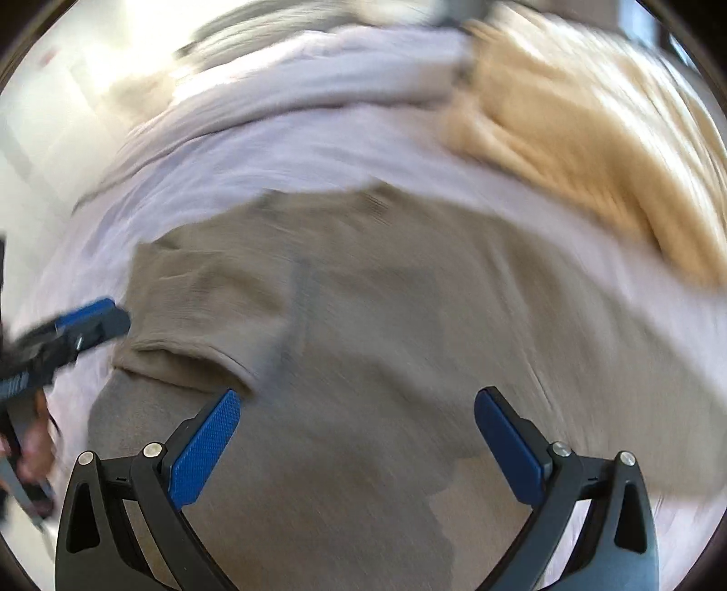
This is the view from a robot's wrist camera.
Does pixel (141, 423) appear deeper in the image than pixel (204, 105)?
a) No
b) Yes
a) No
depth of pixel (335, 88)
a) 0.533m
b) 0.379m
b) 0.379m
Where along the depth axis is pixel (450, 343), counting from the camera?
a) 0.110m
b) 0.072m
c) 0.168m
d) 0.047m
c) 0.168m
